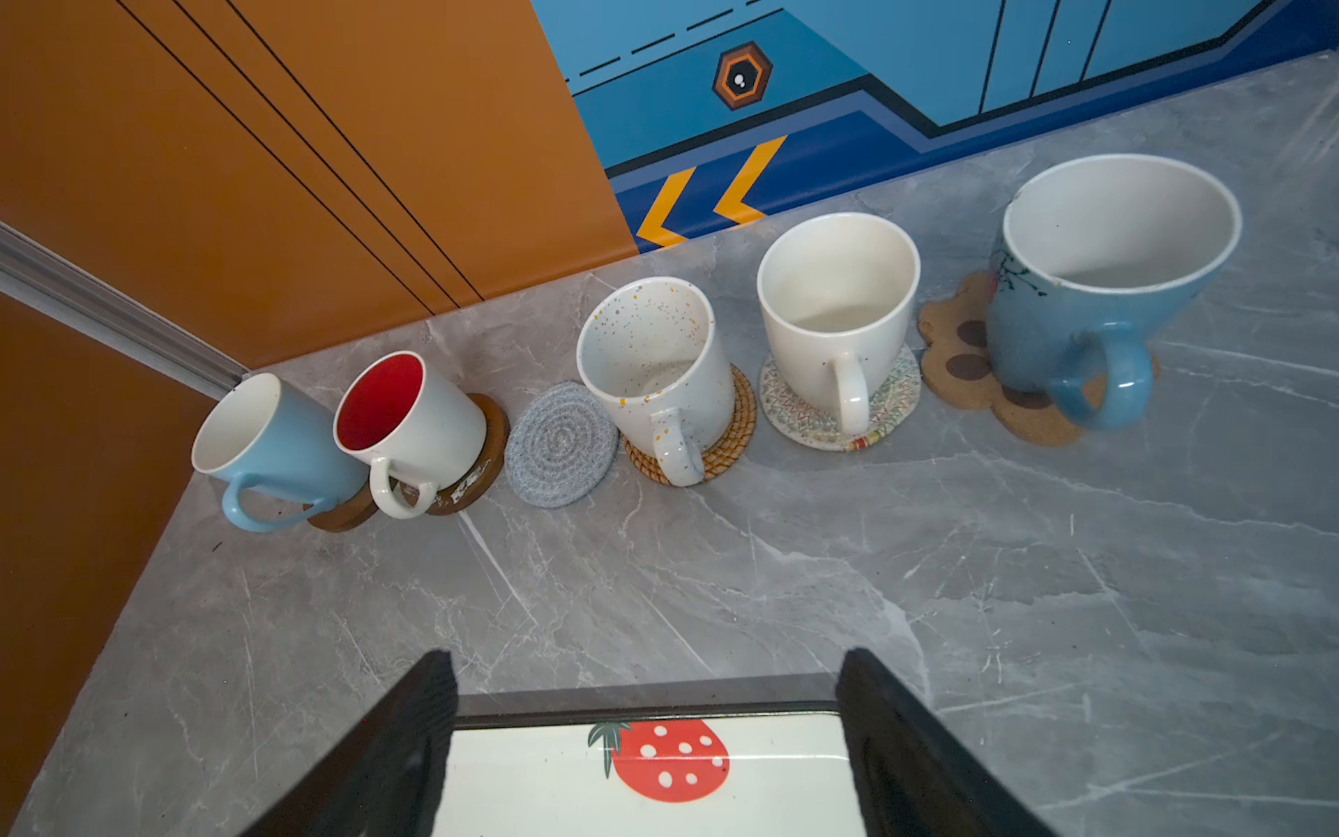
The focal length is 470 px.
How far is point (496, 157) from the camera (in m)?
0.43
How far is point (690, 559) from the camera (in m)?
0.32
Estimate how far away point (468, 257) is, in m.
0.52
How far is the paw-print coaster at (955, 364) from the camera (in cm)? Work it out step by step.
True span ≈ 10.4 cm
Opposite edges: (941, 302), (1025, 440)
Span in pixels = √((1025 − 941)² + (440 − 302)²) = 162 px
Depth = focal length × true span / span in pixels = 470 × 10.4 / 162 = 30.2 cm
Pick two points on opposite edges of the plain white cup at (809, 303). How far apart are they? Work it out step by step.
True span ≈ 8.2 cm
Opposite edges: (757, 282), (902, 342)
Span in pixels = √((902 − 757)² + (342 − 282)²) = 157 px
